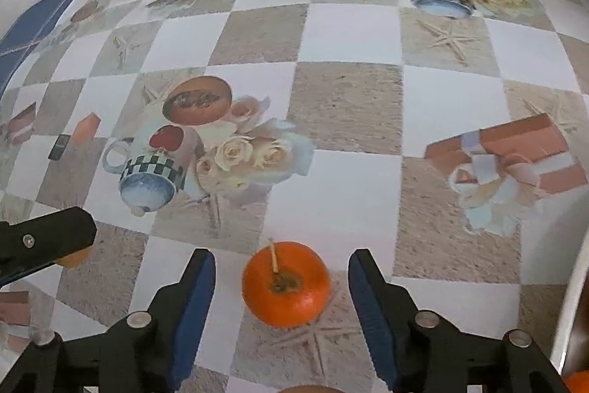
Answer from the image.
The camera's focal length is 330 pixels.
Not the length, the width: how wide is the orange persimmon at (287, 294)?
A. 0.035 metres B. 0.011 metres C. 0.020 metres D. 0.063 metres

A. 0.035 metres

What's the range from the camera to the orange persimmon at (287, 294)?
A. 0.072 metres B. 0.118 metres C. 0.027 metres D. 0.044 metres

B. 0.118 metres

